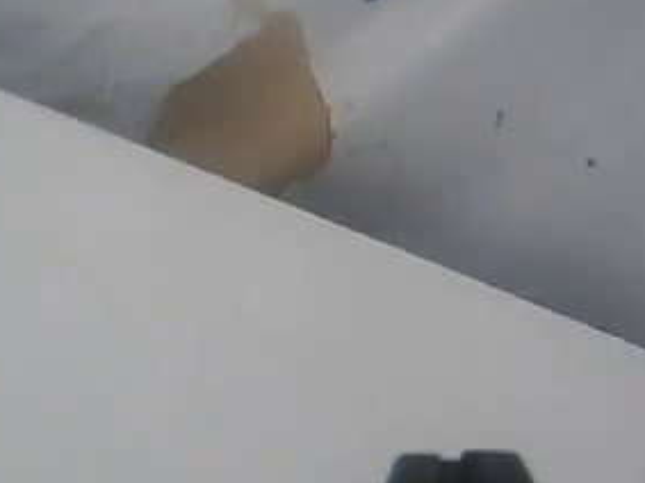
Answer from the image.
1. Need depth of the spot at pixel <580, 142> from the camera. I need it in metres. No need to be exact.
0.72
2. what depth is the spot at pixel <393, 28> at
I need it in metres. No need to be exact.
0.70
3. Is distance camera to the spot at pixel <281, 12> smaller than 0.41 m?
no
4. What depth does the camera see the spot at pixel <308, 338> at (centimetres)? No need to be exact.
61
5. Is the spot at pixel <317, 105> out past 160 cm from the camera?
no
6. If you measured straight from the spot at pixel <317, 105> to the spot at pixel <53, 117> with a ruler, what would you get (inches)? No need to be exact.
6
